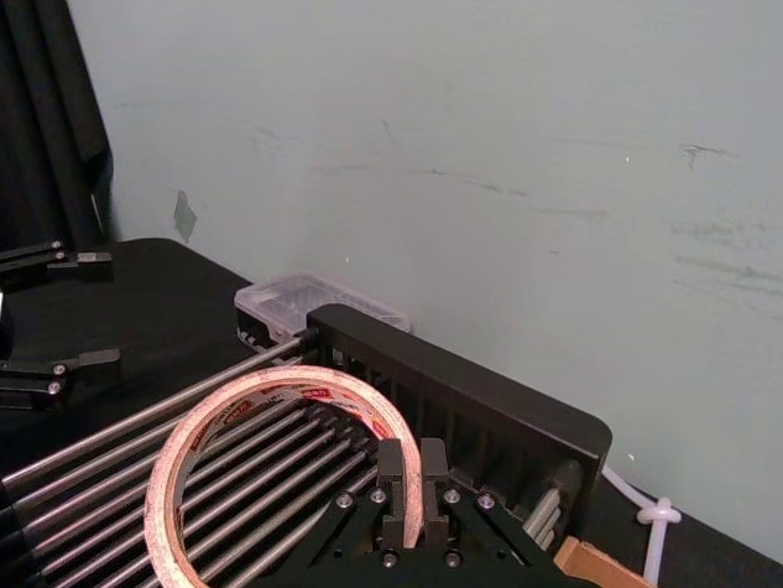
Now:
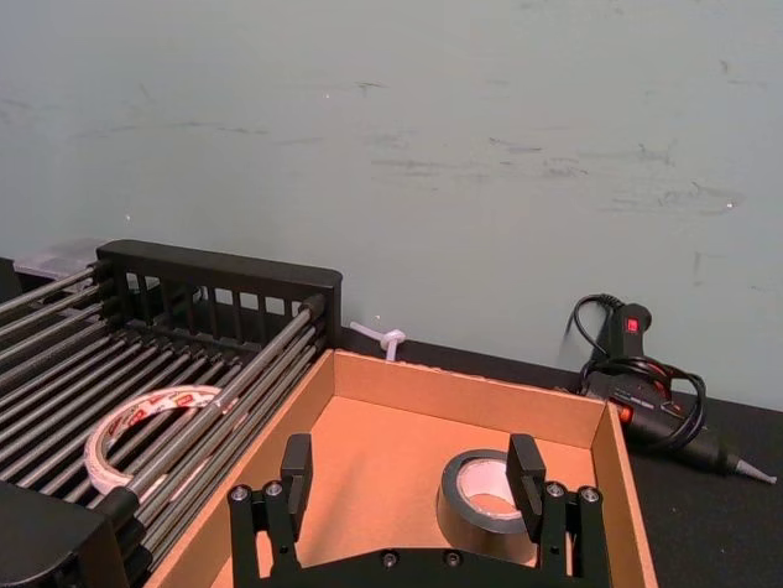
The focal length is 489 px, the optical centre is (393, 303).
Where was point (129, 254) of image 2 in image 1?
[340, 330]
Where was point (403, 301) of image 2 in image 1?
[680, 453]
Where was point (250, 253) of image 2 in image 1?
[473, 332]
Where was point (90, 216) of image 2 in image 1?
[312, 251]
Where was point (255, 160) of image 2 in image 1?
[503, 226]
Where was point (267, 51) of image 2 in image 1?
[549, 92]
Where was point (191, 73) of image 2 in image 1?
[443, 114]
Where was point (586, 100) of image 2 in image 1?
out of view
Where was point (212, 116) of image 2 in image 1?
[458, 167]
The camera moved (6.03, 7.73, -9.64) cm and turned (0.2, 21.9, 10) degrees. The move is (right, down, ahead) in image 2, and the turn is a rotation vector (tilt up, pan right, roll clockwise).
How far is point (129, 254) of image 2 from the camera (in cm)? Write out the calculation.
Match in image 1: (340, 330)
Lens distortion: small
Corrected for the turn = (340, 330) rotated by (-0.2, -21.9, -10) degrees = (140, 363)
Shift in y = 363 - 254 = 109 px
Pixels from centre = 363 - 303 = 60 px
Depth = (focal length · move down - pixels from centre · move ahead) / shift = (489 · 7.73 - 60 · (-9.64)) / 109 = (3779.97 - (-578.4)) / 109 = 4358.37 / 109 = 40.0 cm
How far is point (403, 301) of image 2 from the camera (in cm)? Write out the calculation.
Match in image 1: (680, 453)
Lens distortion: small
Corrected for the turn = (680, 453) rotated by (-0.2, -21.9, -10) degrees = (485, 404)
Shift in y = 404 - 301 = 103 px
Pixels from centre = 404 - 303 = 101 px
Depth = (focal length · move down - pixels from centre · move ahead) / shift = (489 · 7.73 - 101 · (-9.64)) / 103 = (3779.97 - (-973.64)) / 103 = 4753.61 / 103 = 46.2 cm
